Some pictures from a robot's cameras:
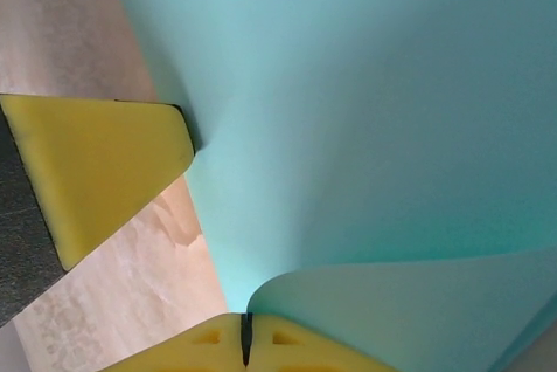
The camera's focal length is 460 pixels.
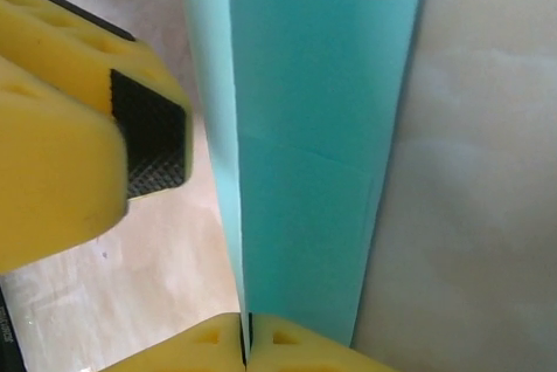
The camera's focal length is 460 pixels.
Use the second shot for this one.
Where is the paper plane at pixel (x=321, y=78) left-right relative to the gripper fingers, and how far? 0.013 metres to the right
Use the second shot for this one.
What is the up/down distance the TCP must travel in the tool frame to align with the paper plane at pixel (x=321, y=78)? 0.051 metres up
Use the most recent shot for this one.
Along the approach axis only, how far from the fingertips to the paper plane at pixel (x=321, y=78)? 0.011 metres
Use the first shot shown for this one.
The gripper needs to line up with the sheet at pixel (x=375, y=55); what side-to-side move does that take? 0.019 metres to the right
